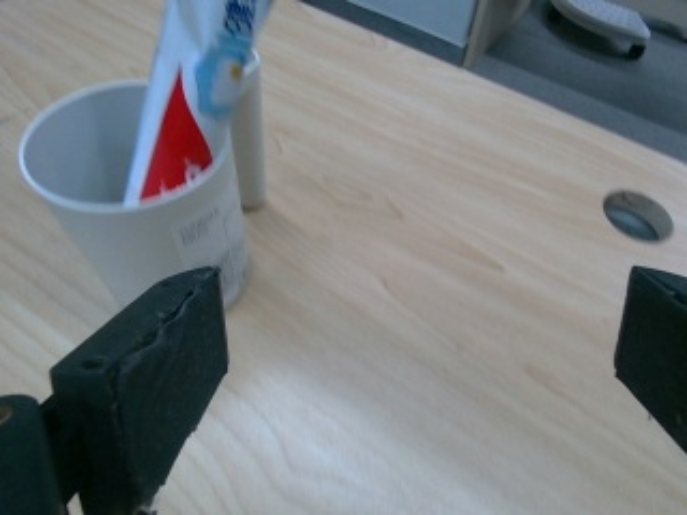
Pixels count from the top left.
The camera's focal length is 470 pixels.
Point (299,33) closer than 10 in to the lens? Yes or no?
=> no
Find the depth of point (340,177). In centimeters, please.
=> Approximately 31.9 cm.
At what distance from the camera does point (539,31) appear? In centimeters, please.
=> 163.0 cm or so.
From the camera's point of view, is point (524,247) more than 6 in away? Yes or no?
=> yes
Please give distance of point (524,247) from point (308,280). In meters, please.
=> Roughly 0.138 m.
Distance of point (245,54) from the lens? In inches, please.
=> The depth is 6.2 in.
